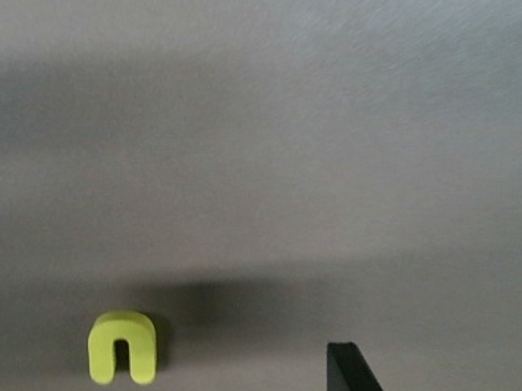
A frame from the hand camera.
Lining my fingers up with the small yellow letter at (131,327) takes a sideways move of 12 millimeters left.
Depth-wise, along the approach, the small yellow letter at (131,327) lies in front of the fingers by 33 millimeters.
